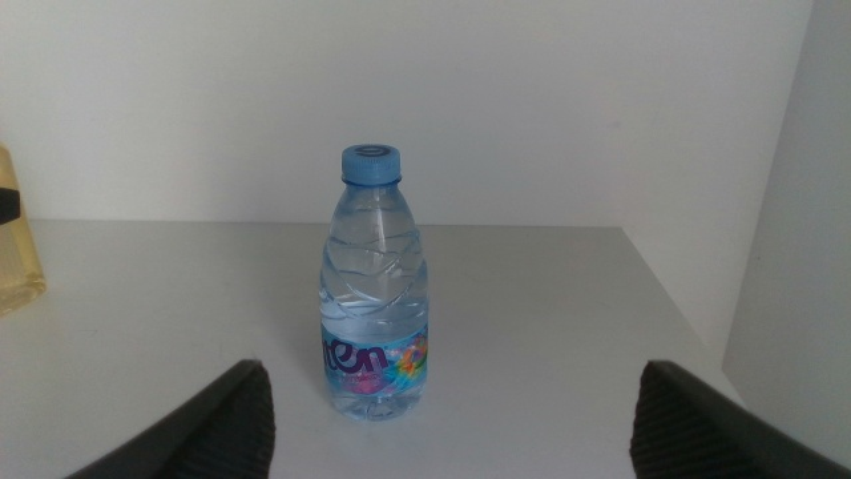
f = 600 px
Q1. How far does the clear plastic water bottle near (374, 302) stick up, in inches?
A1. ~6.5 inches

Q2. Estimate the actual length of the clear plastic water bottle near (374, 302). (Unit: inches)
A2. ~6.5 inches

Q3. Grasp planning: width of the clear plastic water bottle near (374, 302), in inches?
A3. ~2.4 inches

